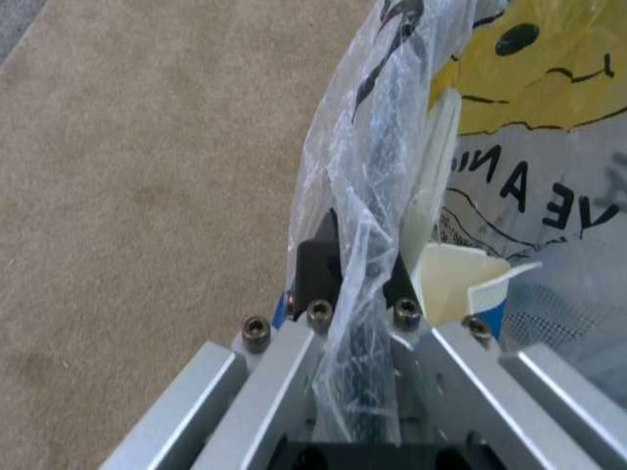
From the camera's point of view, is the blue-white carton at x=457, y=288 or the surface at x=263, y=109 farther away?
Answer:
the surface at x=263, y=109
Check if the surface at x=181, y=62 is closer to camera than the surface at x=190, y=343. Return a boolean.
Answer:
false
Distance of the surface at x=153, y=449 from the lens (cm)? No need to be exact.
Answer:
approximately 6 cm
Find the distance between the surface at x=190, y=343 and the surface at x=275, y=166. Report lengths in cm. No need to be exact.
Answer:
approximately 22 cm
How far is the blue-white carton at x=457, y=288 from the surface at x=23, y=21 (cm)? No need to be exact.
Answer:
approximately 73 cm
